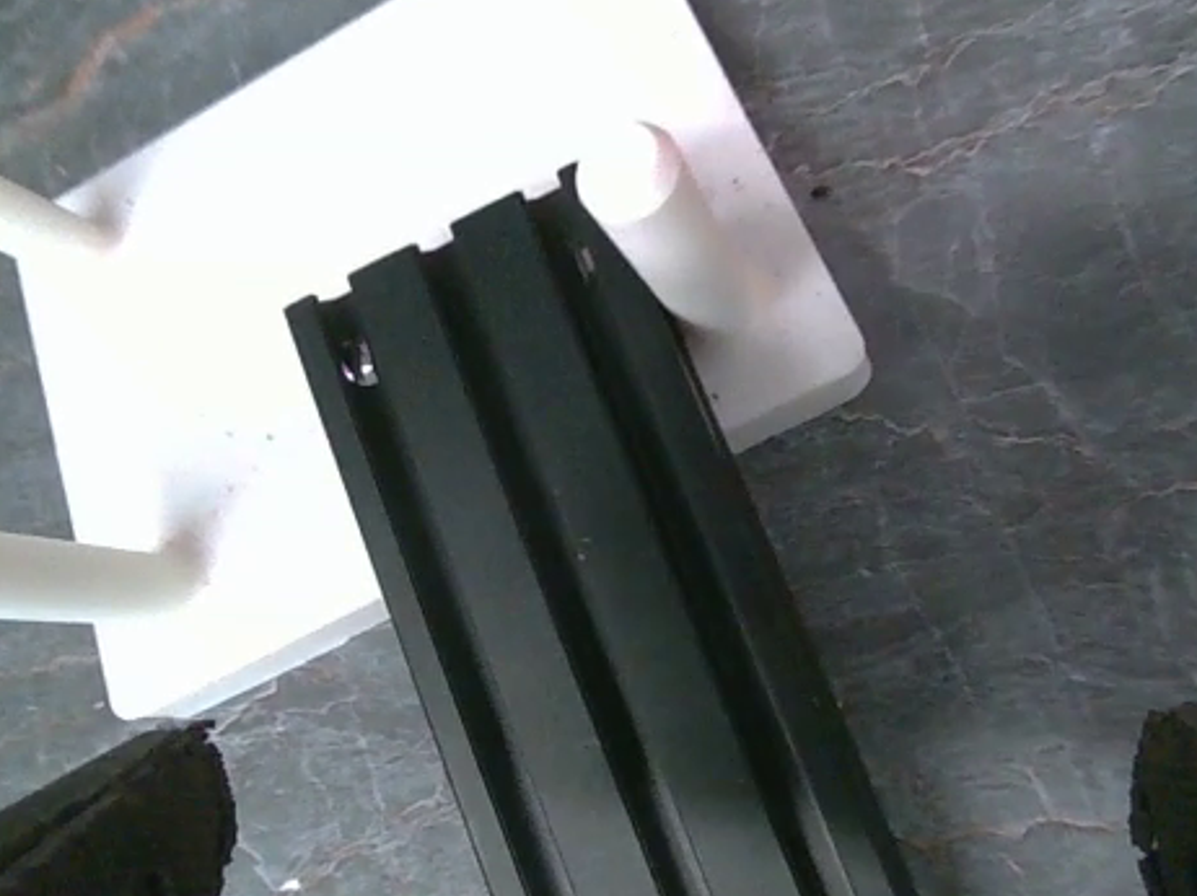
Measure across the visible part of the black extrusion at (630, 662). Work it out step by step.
Actual size ≈ 5.8 cm
Opposite edges: (438, 738), (791, 600)
Size in the image = √((791 − 438)² + (738 − 600)²) = 379 px
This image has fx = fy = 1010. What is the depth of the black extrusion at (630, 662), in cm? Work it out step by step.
Depth = focal length × actual size ÷ size in the image = 1010 × 5.8 ÷ 379 = 15.5 cm
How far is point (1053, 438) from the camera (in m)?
0.168
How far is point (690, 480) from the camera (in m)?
0.150
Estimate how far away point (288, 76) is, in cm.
21.0
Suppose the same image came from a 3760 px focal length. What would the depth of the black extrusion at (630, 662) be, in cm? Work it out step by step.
Depth = focal length × actual size ÷ size in the image = 3760 × 5.8 ÷ 379 = 57.5 cm
